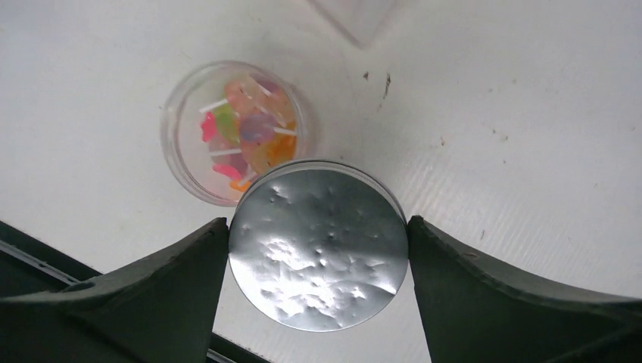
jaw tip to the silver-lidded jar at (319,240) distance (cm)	1.2
